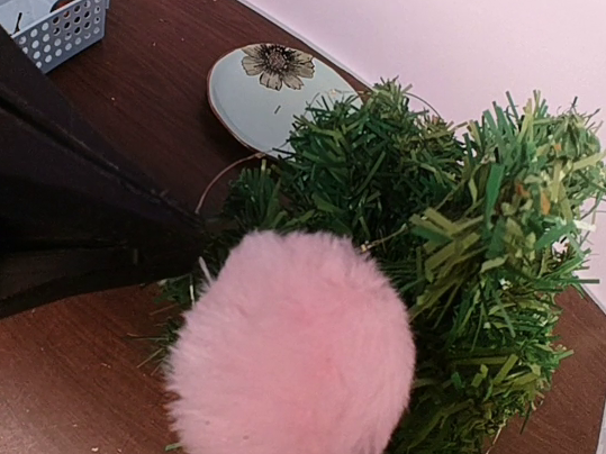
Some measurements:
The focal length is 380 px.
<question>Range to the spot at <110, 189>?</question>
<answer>0.068 metres.</answer>
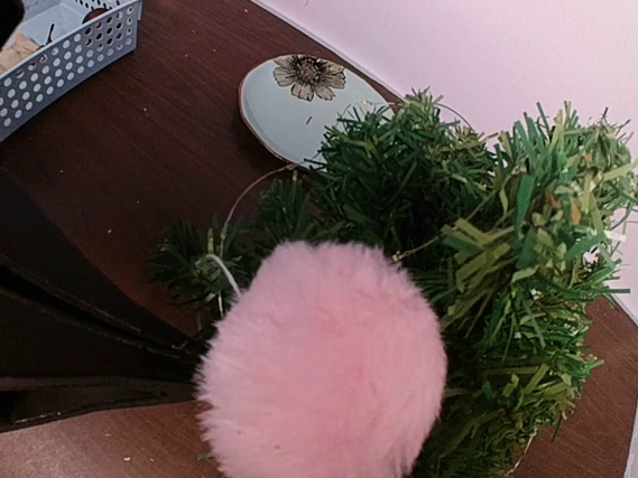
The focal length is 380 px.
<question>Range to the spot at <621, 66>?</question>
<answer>0.336 metres.</answer>
